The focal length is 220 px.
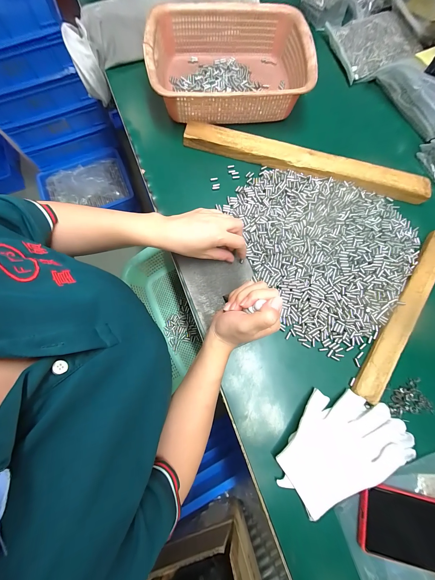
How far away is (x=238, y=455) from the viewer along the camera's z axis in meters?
0.556

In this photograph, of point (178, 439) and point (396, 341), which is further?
point (396, 341)

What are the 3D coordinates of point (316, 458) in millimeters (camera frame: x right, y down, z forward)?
(132, 225, 284)

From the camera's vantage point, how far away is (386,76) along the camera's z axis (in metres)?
0.466

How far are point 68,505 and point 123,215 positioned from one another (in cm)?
30.5

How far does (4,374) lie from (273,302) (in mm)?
224

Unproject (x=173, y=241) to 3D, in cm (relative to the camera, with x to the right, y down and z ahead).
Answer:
(-6.2, -6.7, 30.7)

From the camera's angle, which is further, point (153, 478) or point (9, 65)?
point (9, 65)

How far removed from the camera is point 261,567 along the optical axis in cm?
44.9

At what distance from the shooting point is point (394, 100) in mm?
471

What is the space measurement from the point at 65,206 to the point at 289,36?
0.548 metres

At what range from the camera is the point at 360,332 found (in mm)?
341

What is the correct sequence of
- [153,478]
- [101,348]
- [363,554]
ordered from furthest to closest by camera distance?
[363,554] > [153,478] > [101,348]

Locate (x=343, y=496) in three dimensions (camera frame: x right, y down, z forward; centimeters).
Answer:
(15.9, 26.0, 26.7)

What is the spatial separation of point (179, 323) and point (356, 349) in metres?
0.328

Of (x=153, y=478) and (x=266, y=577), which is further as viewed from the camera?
(x=266, y=577)

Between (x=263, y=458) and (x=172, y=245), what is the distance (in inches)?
12.60

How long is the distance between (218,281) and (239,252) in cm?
5.9

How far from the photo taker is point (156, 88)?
373mm

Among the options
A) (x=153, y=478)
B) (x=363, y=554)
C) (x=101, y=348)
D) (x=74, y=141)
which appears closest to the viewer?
(x=101, y=348)

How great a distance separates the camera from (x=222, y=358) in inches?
10.85

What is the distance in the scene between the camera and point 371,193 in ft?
1.323

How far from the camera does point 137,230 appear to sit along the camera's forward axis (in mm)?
305
